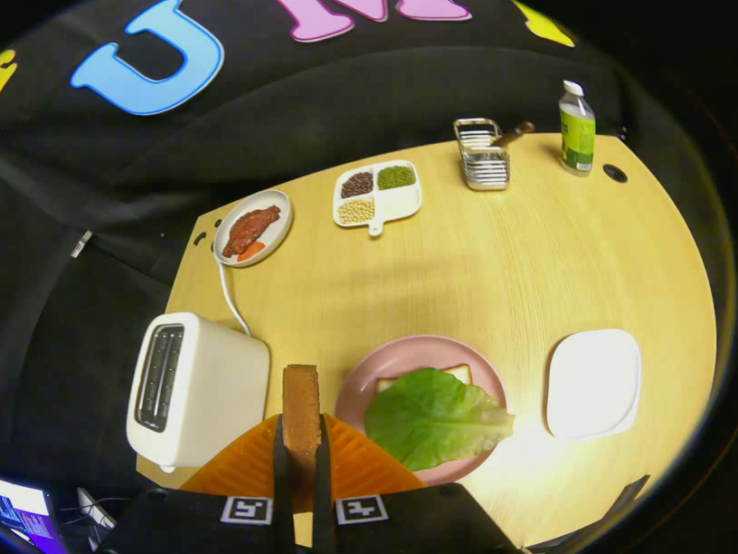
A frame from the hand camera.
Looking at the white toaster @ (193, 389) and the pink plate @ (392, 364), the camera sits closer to the white toaster.
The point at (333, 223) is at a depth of 0.54 meters.
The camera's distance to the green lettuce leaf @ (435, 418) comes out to 0.28 meters.
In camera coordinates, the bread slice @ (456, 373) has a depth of 0.32 meters.
